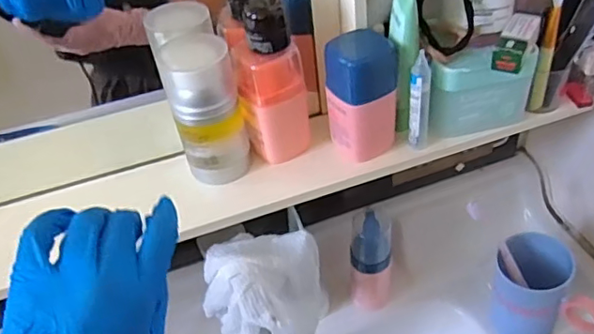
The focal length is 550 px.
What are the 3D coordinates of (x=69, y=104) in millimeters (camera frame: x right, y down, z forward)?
(-776, -211, 1993)

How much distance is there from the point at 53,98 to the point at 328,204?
152.3 centimetres

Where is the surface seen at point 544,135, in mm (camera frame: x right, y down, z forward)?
(309, -39, 672)

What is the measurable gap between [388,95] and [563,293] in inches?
10.74

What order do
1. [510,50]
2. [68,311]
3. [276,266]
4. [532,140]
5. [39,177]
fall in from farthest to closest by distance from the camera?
1. [532,140]
2. [39,177]
3. [276,266]
4. [510,50]
5. [68,311]

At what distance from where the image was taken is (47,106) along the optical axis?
1985 millimetres

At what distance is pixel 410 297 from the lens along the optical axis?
2.194ft

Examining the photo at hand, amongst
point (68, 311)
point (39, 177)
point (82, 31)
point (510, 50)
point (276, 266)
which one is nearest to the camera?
point (68, 311)

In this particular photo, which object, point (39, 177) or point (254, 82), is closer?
point (254, 82)

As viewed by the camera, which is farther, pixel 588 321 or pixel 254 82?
pixel 588 321

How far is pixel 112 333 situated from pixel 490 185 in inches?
20.28

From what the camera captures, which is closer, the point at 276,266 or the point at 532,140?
the point at 276,266

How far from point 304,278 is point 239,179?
11.6 cm

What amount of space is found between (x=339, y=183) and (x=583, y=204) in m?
0.318

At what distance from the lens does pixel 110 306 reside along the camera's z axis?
28.6 centimetres

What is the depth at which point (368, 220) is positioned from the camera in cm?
58.2

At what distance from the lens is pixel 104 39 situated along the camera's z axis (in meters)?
0.803

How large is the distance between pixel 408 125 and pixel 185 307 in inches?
13.06

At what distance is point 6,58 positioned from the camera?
1886 millimetres

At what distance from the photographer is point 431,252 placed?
2.194ft

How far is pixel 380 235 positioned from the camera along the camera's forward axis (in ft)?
1.905

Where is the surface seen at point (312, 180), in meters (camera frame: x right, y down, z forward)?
(0.015, 0.013, 0.527)

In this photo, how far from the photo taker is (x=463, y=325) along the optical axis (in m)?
0.630
